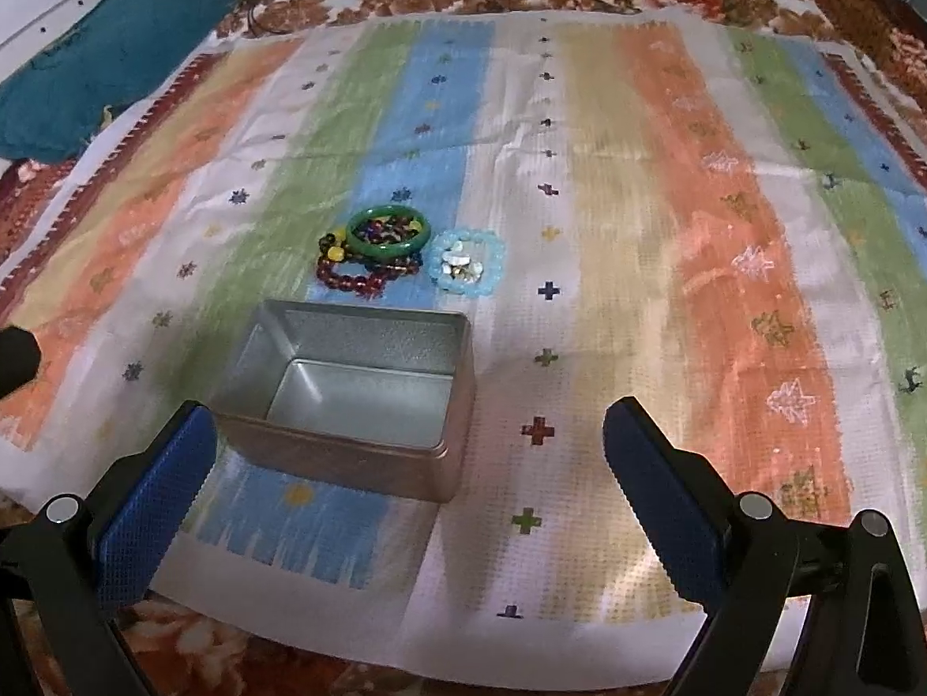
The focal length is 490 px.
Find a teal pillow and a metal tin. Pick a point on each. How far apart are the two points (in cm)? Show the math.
Teal pillow: pixel (43, 114), depth ≈ 68.1 cm
Metal tin: pixel (350, 395), depth ≈ 32.9 cm
Difference in the image plane ≈ 76.7 cm
Depth difference = 68.1 - 32.9 = 35.2 cm
Distance = √(difference in the image plane² + depth difference²) = √(76.7² + 35.2²) = 84.4 cm
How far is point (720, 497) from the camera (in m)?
0.069
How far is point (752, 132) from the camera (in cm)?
45.7
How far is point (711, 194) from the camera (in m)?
0.396
